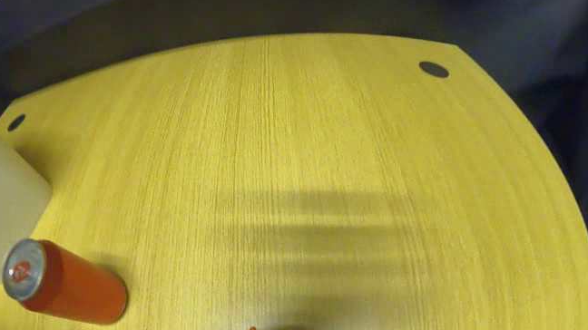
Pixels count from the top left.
Q: How far away does the spot at pixel <33, 187> sit from the point where this was shot?
A: Seen from the camera, the spot at pixel <33, 187> lies at a depth of 257 mm.
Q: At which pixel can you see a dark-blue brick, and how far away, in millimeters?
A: I can't find the dark-blue brick in this picture.
Q: I wonder if the spot at pixel <173, 271> is further away from the camera than the spot at pixel <409, 52>. (Y/N)
A: N
